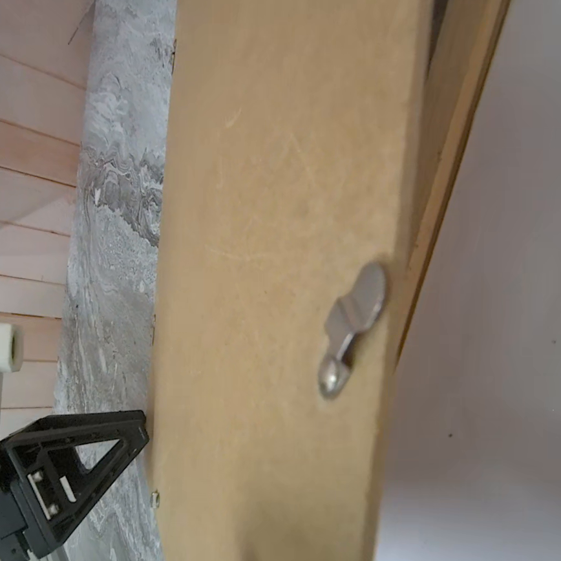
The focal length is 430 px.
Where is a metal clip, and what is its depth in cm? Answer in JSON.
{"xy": [358, 308], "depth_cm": 6.3}
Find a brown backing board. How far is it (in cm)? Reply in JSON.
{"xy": [297, 82], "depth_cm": 8.4}
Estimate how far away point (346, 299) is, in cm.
6.5
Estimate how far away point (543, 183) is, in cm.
12.9
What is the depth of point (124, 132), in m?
0.43
